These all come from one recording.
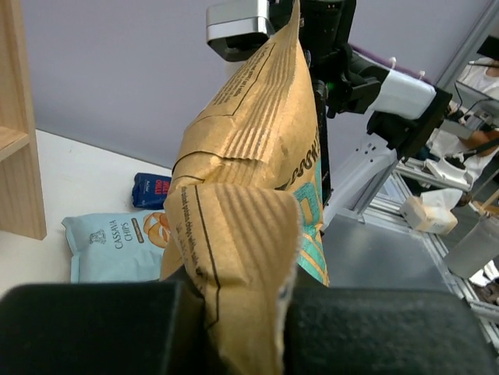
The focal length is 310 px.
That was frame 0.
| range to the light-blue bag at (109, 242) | 48.3 cm. |
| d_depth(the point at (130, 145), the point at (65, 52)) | 13.6 cm. |
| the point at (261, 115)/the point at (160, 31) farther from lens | The point at (160, 31). |
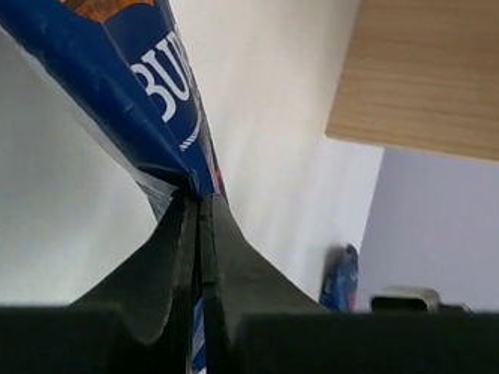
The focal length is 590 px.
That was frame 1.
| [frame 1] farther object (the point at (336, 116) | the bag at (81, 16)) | The point at (336, 116). |
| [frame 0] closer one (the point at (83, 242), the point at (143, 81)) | The point at (83, 242). |
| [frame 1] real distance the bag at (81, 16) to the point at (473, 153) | 52.8 cm. |
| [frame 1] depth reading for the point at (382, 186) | 100.6 cm. |
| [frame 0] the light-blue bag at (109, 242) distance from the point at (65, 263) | 10.3 cm. |
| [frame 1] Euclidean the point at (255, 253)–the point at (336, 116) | 55.9 cm. |
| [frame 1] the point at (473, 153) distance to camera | 58.4 cm. |
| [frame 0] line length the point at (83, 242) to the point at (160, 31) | 49.3 cm. |
